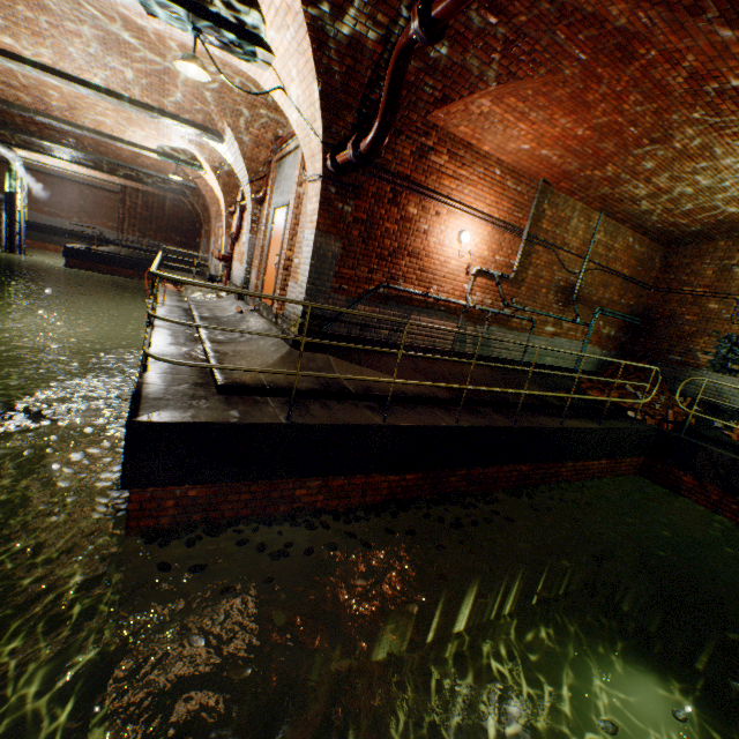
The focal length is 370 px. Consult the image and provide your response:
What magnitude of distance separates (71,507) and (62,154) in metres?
18.8

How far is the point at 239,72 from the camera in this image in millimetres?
6590

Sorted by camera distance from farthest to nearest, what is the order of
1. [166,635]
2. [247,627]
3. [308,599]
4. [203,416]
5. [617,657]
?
[617,657] → [308,599] → [247,627] → [166,635] → [203,416]

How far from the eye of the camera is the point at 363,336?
22.3ft

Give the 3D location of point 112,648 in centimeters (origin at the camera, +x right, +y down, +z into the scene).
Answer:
(-376, 408, 540)

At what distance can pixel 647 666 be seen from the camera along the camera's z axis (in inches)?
302

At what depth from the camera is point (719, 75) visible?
4059 millimetres

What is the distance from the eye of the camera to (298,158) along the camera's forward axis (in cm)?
687

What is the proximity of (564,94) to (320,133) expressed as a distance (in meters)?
3.44

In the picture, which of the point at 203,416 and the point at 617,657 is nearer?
the point at 203,416

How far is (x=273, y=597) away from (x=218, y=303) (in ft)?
29.8

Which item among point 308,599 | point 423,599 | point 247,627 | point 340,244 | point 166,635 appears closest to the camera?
point 166,635

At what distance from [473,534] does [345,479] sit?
119 inches

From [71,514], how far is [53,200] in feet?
109

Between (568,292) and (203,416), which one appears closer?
(203,416)

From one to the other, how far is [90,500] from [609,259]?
46.5ft

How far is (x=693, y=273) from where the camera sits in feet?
32.3

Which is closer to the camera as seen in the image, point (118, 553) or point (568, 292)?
point (118, 553)

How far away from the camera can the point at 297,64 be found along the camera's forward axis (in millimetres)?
4754

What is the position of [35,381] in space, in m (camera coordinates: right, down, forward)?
(-14.29, 0.52, 15.80)

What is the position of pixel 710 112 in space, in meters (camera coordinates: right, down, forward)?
(4.42, -3.33, 4.79)

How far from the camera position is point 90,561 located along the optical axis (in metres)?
7.19

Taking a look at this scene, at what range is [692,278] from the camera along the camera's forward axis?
32.3ft
